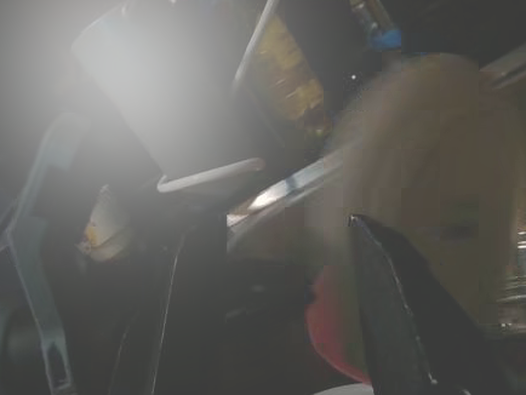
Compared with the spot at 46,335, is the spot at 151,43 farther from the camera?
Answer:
Yep.
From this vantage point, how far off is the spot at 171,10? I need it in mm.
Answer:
509 mm.
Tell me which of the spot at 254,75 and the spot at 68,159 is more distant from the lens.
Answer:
The spot at 254,75.
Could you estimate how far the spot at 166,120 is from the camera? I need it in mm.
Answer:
508 mm.
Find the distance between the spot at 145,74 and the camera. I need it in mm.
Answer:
493 mm.
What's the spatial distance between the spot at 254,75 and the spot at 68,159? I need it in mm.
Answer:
386 mm.
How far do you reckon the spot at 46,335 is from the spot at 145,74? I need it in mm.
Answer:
348 mm.
